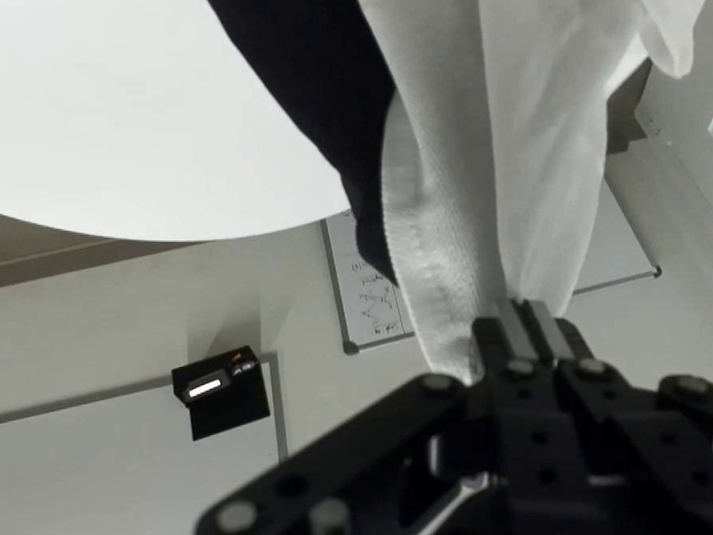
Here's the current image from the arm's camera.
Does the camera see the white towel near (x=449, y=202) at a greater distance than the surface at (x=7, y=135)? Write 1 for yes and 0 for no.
0
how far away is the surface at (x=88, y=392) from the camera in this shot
181.0 cm
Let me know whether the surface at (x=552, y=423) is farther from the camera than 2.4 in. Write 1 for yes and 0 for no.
1
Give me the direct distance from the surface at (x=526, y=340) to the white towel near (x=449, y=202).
5.5 cm
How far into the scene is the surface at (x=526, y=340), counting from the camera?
14.3 cm
